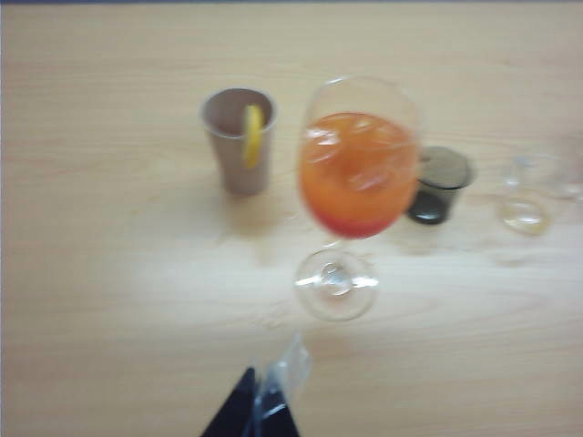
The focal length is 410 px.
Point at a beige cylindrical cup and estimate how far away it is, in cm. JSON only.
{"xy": [223, 108], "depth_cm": 41.7}
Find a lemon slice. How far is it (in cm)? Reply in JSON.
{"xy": [253, 116], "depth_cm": 34.5}
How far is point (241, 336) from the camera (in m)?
0.35
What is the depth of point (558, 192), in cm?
46.2
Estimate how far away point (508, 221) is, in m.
0.43
